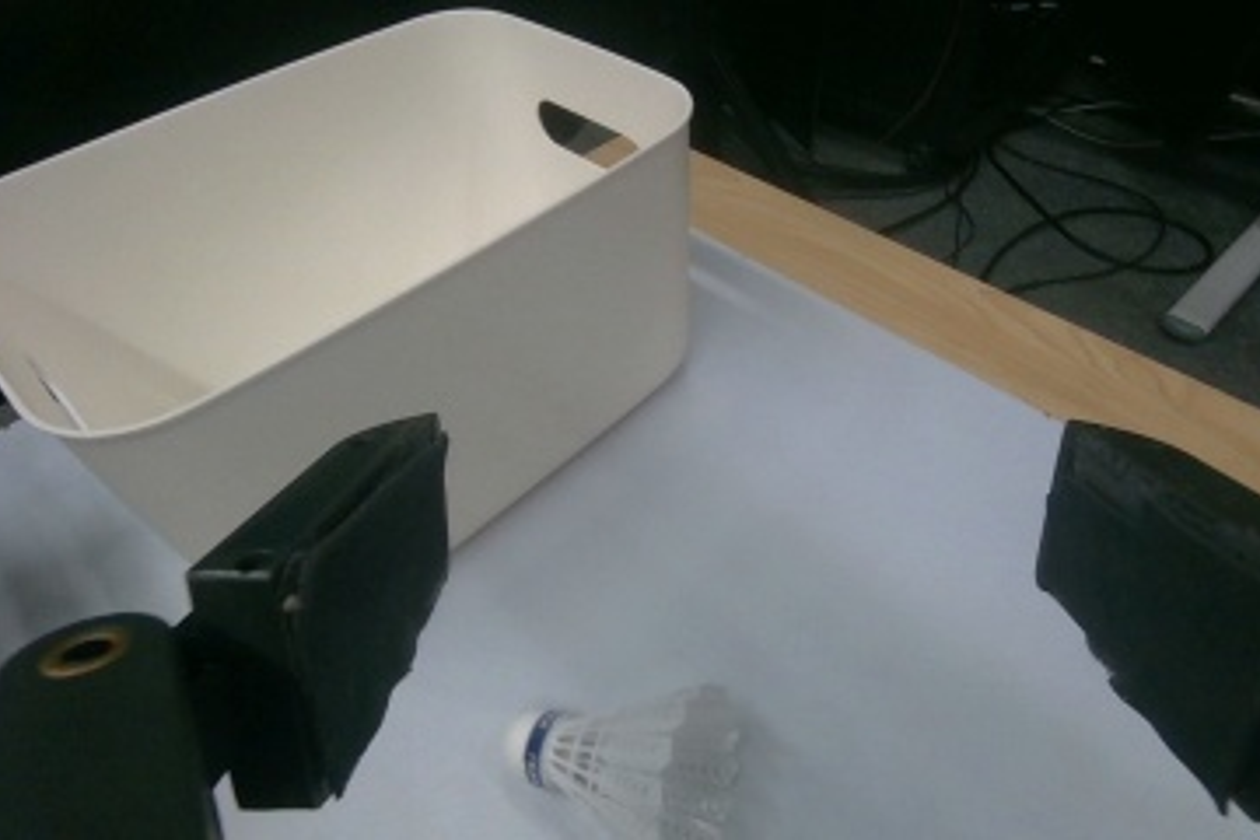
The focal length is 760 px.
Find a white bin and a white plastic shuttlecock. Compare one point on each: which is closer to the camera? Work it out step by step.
White bin: at (327, 257), depth ≈ 40.7 cm
White plastic shuttlecock: at (638, 761), depth ≈ 23.4 cm
Depths: 23.4 < 40.7
Answer: white plastic shuttlecock
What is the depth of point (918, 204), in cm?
158.3
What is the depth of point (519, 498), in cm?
36.1
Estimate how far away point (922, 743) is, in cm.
28.1
